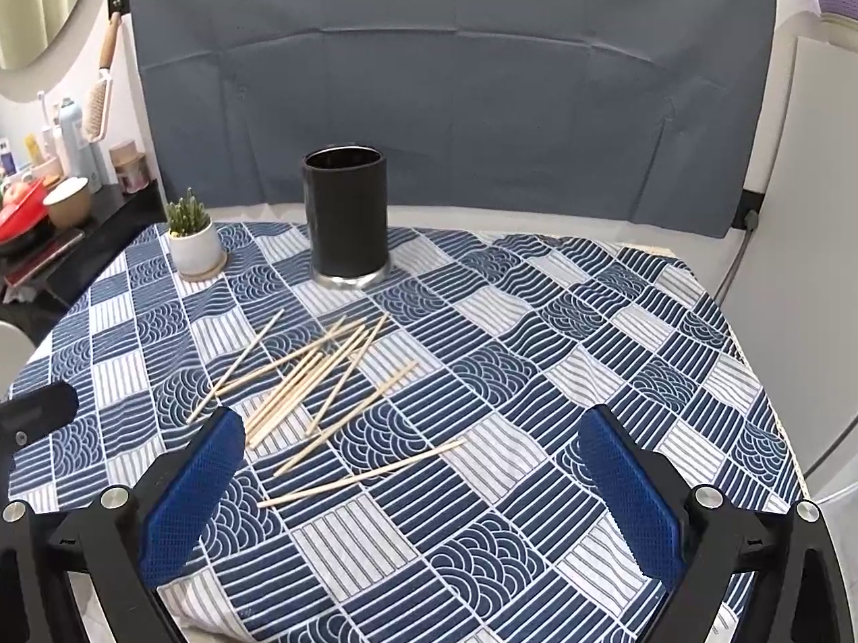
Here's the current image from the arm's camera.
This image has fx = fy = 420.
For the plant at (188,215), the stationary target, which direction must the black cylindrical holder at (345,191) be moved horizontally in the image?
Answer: left
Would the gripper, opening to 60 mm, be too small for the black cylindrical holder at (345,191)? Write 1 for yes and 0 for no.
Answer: 1
